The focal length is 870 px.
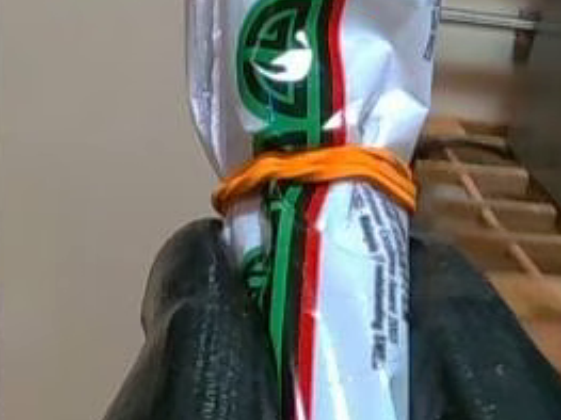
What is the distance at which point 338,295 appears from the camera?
7.5 centimetres

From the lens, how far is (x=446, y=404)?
0.07m

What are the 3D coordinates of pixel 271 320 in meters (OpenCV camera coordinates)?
(-0.001, 0.010, 0.077)

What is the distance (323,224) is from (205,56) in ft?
0.09

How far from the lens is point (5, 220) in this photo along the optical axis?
2.212 ft

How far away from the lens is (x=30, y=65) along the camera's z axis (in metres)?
0.61

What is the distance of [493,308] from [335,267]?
0.01 meters

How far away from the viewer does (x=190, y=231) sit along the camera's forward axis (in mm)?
92

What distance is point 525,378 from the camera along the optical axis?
0.07 metres

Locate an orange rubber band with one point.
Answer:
(325, 165)

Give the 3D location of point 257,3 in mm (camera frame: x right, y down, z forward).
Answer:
(-3, -21, 88)

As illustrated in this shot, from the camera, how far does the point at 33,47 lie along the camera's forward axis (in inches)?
23.75

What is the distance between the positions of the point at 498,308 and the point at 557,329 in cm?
38.6

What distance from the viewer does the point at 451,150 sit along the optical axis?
2.065 ft

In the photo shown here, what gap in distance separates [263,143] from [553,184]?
533 millimetres
